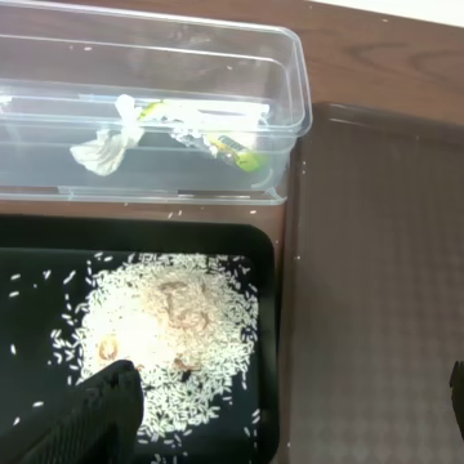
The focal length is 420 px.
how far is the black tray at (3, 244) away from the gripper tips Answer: 34.4cm
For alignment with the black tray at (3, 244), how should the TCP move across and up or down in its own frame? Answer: left: 24.0cm / down: 8.6cm
